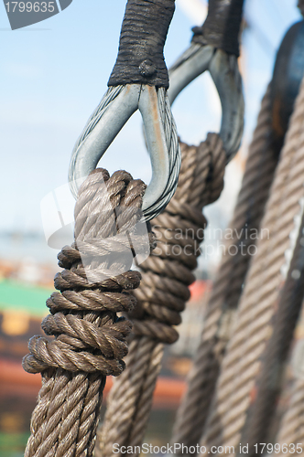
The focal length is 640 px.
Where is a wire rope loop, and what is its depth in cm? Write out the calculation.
Position in the image: (153, 132)
Opposite edges: (107, 91), (164, 207)
Span in pixels = sqrt((164 - 107)**2 + (207 - 91)**2) = 129 px
True span ~ 11.0 cm
Depth = focal length * true span / span in pixels = 640 * 11.0 / 129 = 54.6 cm
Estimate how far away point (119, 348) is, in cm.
54.9
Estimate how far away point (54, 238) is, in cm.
56.6
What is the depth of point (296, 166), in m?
0.81
